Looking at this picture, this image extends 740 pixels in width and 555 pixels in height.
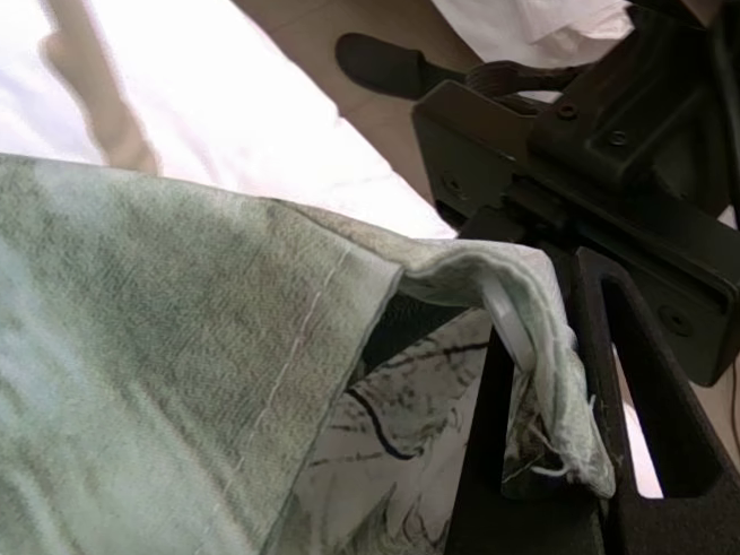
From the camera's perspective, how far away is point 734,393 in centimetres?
139.5

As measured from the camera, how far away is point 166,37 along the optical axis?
639 mm

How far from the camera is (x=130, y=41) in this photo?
0.63m

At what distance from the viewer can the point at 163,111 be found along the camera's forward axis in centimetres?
59.1

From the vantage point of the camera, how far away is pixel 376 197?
62.7cm

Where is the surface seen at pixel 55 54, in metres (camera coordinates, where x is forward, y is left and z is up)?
(0.605, 0.230, 0.166)

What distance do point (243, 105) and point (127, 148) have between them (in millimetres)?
102

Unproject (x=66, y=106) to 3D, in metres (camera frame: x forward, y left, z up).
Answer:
(0.575, 0.212, 0.121)

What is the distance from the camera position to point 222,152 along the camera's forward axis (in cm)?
58.5

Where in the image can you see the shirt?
[58, 369]

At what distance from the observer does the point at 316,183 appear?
23.59 inches

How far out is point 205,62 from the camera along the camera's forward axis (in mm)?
635
